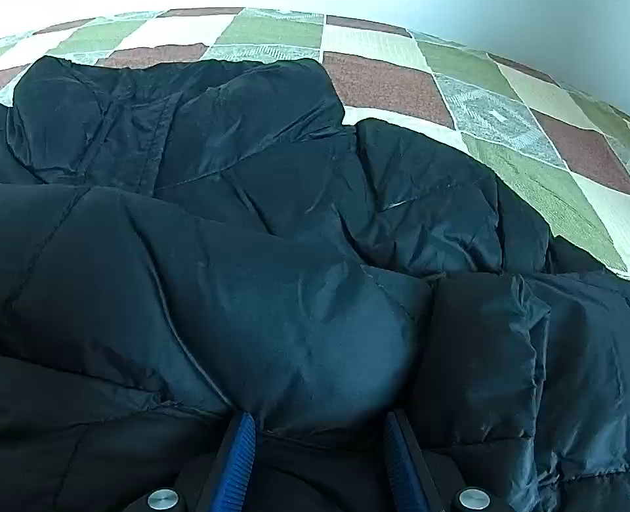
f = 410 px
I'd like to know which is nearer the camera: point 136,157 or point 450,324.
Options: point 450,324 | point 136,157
point 450,324
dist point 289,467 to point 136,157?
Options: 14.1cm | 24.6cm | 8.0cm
14.1cm
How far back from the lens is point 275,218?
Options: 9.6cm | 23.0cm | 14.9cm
14.9cm
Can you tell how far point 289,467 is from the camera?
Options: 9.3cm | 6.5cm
9.3cm
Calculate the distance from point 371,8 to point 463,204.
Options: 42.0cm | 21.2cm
42.0cm
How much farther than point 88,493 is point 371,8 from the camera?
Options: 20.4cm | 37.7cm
37.7cm
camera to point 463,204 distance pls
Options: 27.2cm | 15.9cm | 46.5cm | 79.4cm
15.9cm
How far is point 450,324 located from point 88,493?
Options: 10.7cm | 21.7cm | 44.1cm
10.7cm
